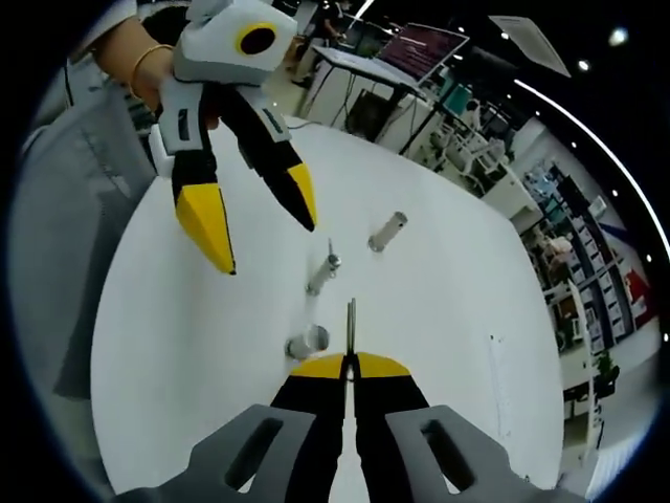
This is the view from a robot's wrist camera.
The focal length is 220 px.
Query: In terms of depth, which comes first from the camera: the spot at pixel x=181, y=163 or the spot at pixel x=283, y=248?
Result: spot at pixel x=181, y=163
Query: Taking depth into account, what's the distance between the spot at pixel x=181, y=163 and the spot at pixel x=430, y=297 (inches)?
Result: 13.0
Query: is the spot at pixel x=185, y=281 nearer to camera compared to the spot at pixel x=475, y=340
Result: Yes.
